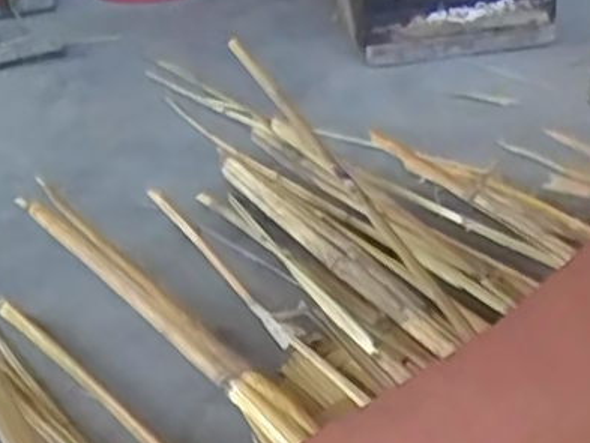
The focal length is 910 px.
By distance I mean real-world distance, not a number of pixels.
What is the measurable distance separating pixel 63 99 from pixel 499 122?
1.870 ft

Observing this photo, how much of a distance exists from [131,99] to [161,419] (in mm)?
653

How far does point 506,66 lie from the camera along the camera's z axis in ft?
3.85

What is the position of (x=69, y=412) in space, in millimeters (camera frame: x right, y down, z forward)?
(-154, 130, 630)

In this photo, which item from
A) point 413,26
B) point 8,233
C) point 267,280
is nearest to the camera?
point 267,280

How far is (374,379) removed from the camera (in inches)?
23.24

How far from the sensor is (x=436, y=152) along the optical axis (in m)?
0.94

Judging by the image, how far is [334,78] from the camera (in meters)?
1.16

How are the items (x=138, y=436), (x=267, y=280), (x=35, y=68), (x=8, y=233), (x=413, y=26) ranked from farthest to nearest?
1. (x=35, y=68)
2. (x=413, y=26)
3. (x=8, y=233)
4. (x=267, y=280)
5. (x=138, y=436)

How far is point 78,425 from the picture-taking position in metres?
0.62

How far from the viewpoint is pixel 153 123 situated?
1.12 meters

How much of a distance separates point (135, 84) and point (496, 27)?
483 mm

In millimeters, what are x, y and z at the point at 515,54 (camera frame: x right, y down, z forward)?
(292, -220, 1196)

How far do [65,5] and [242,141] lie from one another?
0.75 meters

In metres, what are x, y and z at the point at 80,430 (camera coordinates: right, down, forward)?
(-0.142, 0.138, 0.610)

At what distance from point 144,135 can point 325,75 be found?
25.0 cm

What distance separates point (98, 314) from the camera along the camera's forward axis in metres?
0.76

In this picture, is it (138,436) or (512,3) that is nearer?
(138,436)

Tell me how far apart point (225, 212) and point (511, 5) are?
0.56 meters

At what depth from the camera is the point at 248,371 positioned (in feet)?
1.87

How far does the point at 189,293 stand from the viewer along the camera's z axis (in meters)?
0.75

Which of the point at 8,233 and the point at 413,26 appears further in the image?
the point at 413,26

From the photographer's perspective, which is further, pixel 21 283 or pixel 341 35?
pixel 341 35
